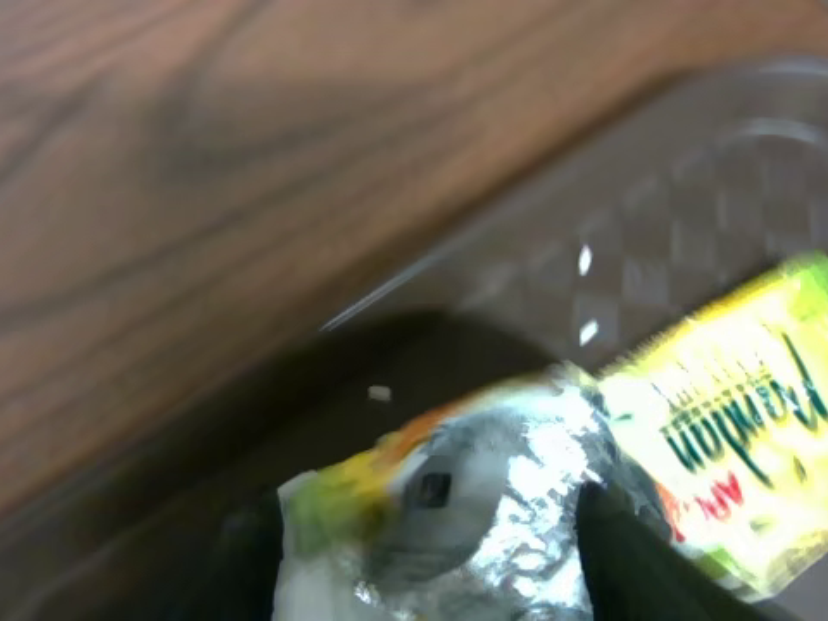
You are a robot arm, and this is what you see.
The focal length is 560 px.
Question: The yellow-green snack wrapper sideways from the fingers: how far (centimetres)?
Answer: right: 8.2cm

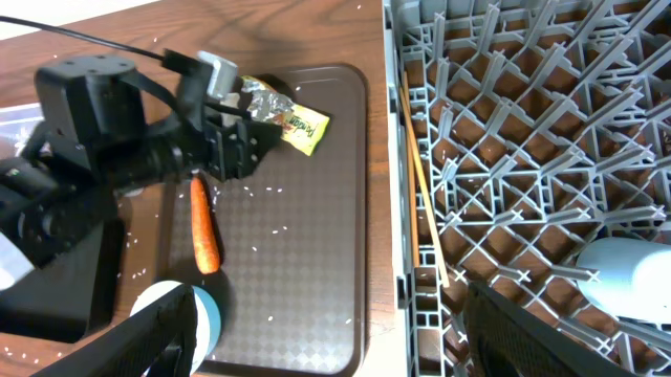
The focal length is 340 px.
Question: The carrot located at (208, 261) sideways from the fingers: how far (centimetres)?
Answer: left: 16.5cm

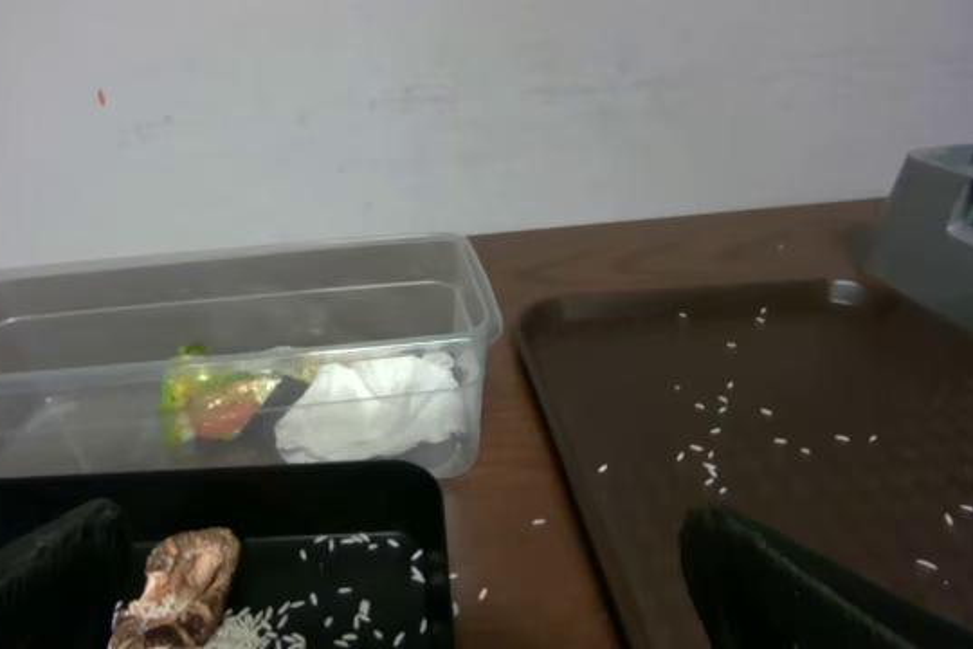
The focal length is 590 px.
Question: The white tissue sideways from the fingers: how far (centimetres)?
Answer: left: 1.5cm

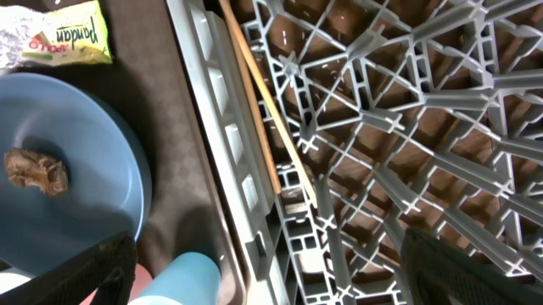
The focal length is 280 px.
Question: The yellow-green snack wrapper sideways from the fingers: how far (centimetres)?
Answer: left: 19.7cm

